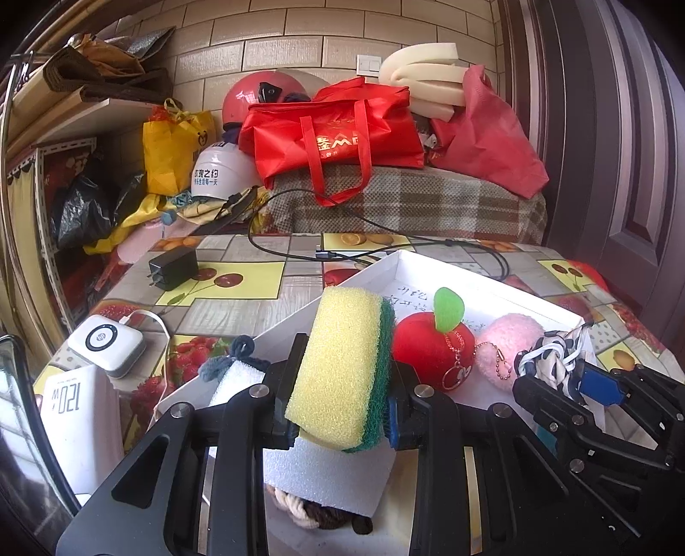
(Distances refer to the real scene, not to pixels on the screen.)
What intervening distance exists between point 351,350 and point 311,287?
243mm

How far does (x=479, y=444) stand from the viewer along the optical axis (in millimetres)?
60

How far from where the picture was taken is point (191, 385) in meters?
0.129

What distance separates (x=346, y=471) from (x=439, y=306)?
131 millimetres

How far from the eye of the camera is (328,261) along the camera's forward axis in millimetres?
382

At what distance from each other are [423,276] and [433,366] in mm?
161

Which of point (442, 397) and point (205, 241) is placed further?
point (205, 241)

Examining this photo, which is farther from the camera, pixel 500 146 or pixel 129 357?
pixel 500 146

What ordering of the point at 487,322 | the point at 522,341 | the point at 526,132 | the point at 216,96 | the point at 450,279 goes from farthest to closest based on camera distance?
the point at 216,96 → the point at 526,132 → the point at 450,279 → the point at 487,322 → the point at 522,341

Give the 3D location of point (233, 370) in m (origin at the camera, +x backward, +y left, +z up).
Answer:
(-0.130, 0.057, -0.049)

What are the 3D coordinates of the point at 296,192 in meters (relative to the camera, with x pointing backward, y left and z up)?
(-0.548, 0.093, 0.191)

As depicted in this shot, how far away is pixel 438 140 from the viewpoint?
61.8 cm

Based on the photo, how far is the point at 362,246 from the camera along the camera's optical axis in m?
0.432

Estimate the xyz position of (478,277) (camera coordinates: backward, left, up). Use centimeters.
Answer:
(-26.5, -15.5, 0.3)

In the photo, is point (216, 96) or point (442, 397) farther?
point (216, 96)

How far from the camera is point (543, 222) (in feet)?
1.822

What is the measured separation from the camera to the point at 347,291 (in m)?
0.098

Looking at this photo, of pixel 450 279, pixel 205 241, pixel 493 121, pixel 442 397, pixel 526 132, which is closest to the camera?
pixel 442 397

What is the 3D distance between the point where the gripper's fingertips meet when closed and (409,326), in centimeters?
7.2

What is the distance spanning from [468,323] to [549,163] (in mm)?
681

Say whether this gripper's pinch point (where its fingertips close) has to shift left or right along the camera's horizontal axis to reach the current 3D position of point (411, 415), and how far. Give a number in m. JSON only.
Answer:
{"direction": "right", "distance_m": 0.023}

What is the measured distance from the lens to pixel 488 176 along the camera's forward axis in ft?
1.722

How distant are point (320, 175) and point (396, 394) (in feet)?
1.628

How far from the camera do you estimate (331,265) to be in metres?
0.373

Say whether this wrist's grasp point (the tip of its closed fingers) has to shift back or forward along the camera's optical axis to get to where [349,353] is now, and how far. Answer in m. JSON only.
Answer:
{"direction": "back", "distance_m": 0.049}

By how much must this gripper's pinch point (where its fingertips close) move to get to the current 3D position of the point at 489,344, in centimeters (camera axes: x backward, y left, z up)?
(-3.8, -11.2, -1.3)

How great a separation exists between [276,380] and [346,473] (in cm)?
5.8
